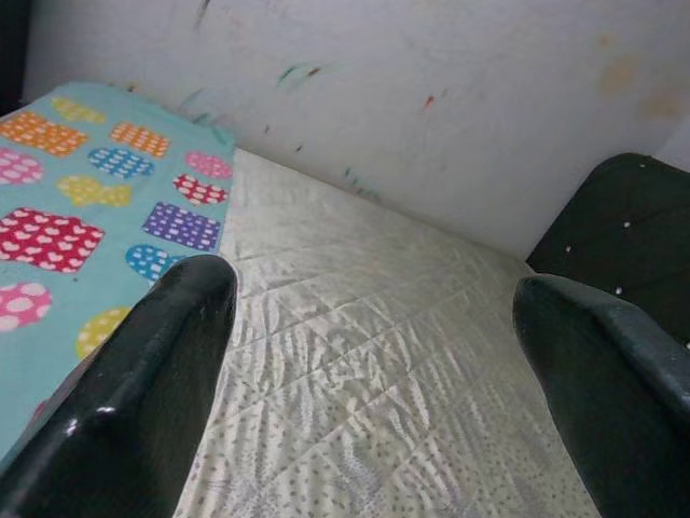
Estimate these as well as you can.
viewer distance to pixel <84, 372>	6 cm.
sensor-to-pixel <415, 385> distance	73 cm.
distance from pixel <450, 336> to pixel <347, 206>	54 cm.
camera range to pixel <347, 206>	131 cm.
